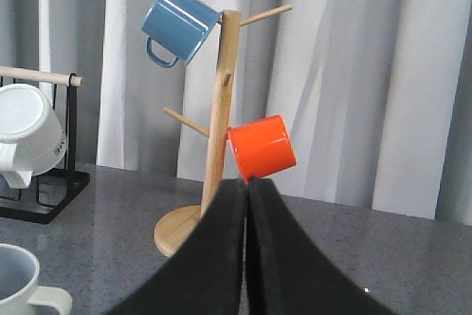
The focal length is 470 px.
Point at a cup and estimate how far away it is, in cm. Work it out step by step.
Position in the image: (178, 21)
Endpoints: (149, 11), (200, 45)
Apparent size = √((200 − 149)² + (45 − 11)²) = 61 px
Physical size ≈ 6.6 cm
Distance = focal length × physical size ÷ apparent size = 470 × 6.6 ÷ 61 = 50.9 cm
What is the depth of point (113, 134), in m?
0.757
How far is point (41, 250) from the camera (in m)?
0.537
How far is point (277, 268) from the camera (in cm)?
7.4
